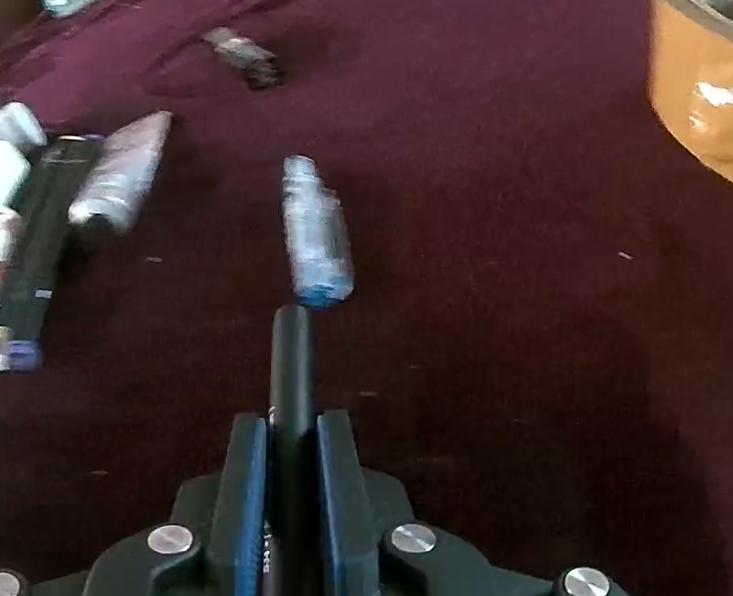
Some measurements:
Depth to the spot at pixel (62, 520), please. A rough figure will do. Don't use digits.
Answer: Fourteen centimetres
The spot at pixel (541, 332) vs the spot at pixel (326, 192): is the first one nearer the camera?
Answer: Yes
Say which is nearer to the lens: the spot at pixel (219, 157) or the spot at pixel (189, 102).
Answer: The spot at pixel (219, 157)
Measure how far the spot at pixel (405, 157) and the spot at pixel (62, 520) are from each other. A rough figure will do. Don't use digits.
Answer: Seventeen centimetres
How far from the spot at pixel (326, 192) is the spot at pixel (293, 132)? A rough figure will do. Don't use digits.
Answer: Six centimetres
